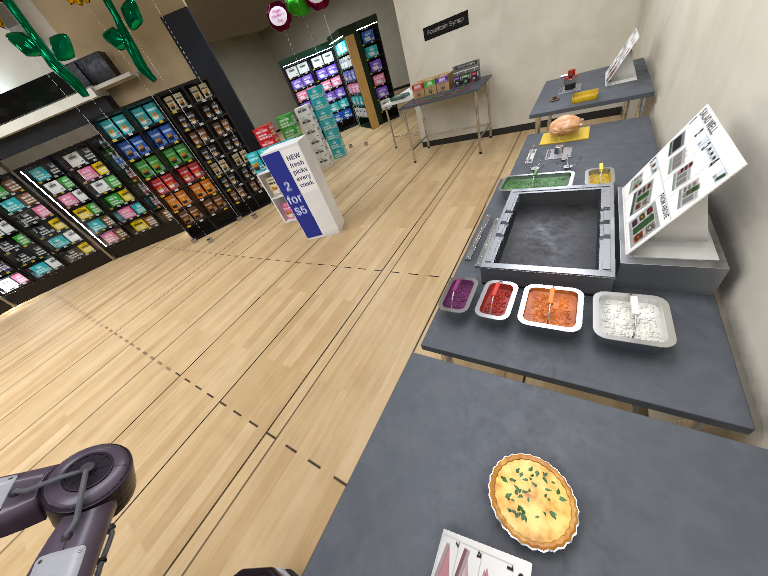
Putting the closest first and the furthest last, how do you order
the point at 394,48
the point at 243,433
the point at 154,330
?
the point at 243,433 → the point at 154,330 → the point at 394,48

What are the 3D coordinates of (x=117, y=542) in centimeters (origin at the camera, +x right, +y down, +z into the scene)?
(-154.4, 147.4, 160.1)

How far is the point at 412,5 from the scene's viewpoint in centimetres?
391.8

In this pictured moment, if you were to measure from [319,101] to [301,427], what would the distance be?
253.80 inches

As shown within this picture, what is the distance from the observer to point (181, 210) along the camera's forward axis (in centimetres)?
522.7

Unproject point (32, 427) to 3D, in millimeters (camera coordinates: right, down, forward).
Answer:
(-3347, 1328, 2632)

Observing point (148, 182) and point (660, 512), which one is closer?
point (660, 512)

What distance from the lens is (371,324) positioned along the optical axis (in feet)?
7.414

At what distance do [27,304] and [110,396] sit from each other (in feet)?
18.559

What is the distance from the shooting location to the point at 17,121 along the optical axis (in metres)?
4.460

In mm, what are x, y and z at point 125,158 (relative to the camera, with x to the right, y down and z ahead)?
(-4134, -2071, 4421)

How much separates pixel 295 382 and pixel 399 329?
0.872m

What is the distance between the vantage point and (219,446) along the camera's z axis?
6.102 feet

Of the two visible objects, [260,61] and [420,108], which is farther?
[260,61]

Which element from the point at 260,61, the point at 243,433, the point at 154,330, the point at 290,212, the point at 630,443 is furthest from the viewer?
the point at 260,61

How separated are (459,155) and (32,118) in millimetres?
6920

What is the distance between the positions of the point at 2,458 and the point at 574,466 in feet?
14.270

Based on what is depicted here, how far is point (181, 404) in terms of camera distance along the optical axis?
7.395ft

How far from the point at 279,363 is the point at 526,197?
2.078 m

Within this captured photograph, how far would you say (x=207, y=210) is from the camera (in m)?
5.412

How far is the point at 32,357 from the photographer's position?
3.757 m

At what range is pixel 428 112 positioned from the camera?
4787 millimetres

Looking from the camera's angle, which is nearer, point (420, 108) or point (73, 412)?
point (73, 412)
